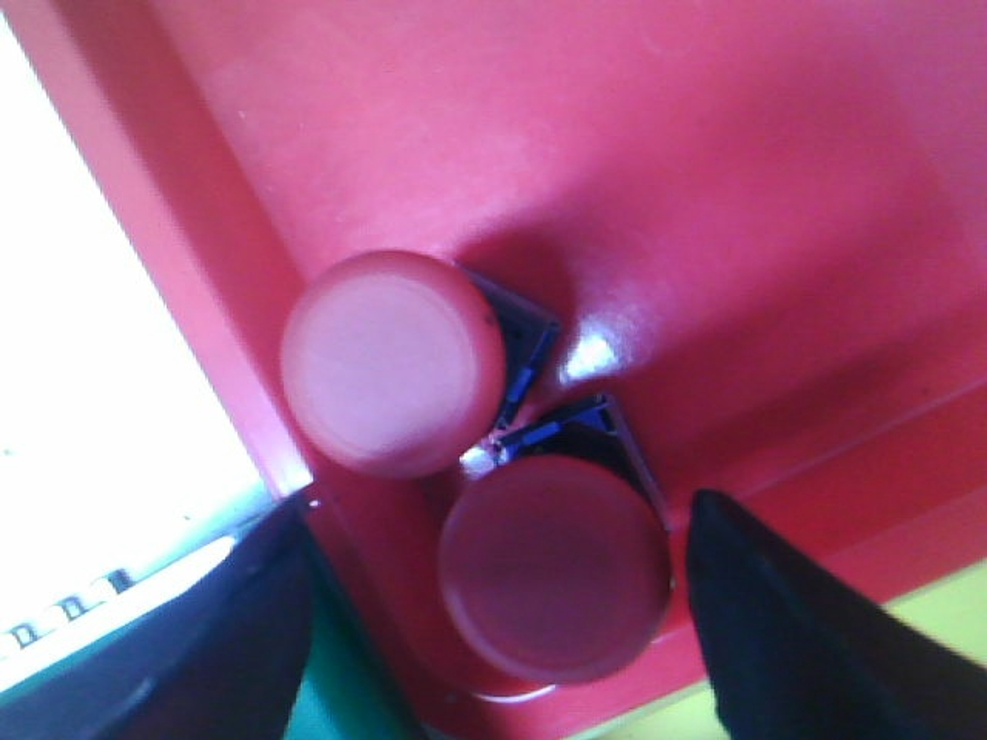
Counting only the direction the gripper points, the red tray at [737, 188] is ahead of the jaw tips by 8.8 centimetres.
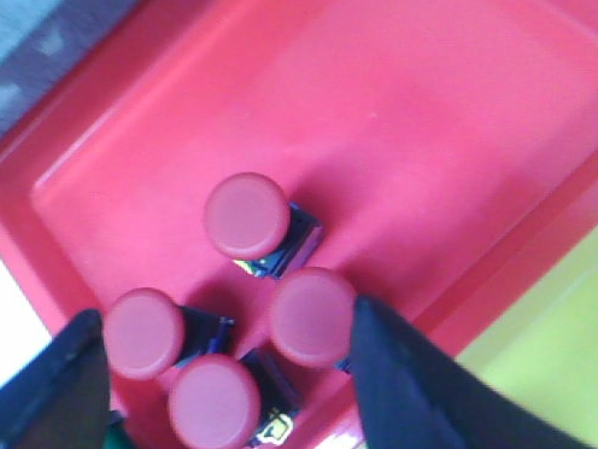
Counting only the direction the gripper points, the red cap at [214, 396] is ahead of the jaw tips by 9.5 centimetres.
